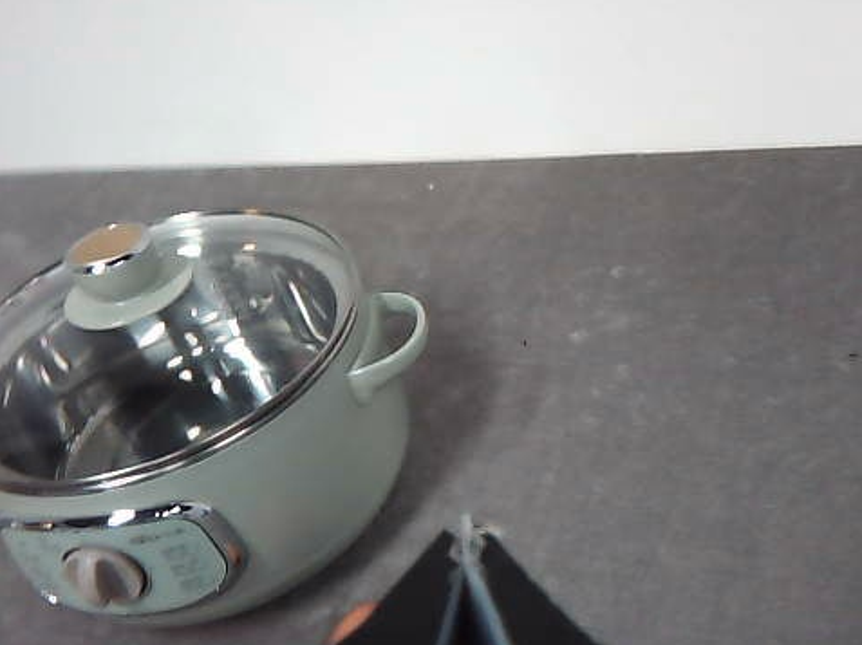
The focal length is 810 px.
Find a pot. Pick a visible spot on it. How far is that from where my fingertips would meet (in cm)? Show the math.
Where the fingertips would meet: at (472, 548), depth ≈ 13.4 cm
Pot: at (252, 476), depth ≈ 39.6 cm
Ahead = object depth - fingertip depth = 39.6 - 13.4 = 26.2 cm
Right of the fingertips ≈ -10.7 cm
Down from the fingertips ≈ 1.5 cm
Total distance = sqrt(ahead^2 + right^2 + down^2) = sqrt(26.2^2 + (-10.7)^2 + 1.5^2) = 28.3 cm
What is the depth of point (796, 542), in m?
0.442
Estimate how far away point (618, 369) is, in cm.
56.4
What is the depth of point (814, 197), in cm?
66.9
